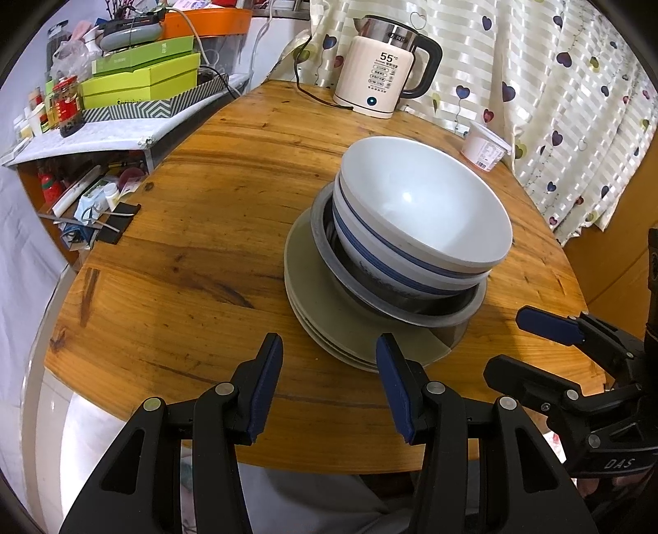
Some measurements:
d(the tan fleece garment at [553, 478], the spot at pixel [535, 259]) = tan fleece garment not found
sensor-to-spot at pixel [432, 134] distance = 51.6 centimeters
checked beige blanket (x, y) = not in frame
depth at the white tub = 42.9 centimeters
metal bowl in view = yes
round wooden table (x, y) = [186, 247]
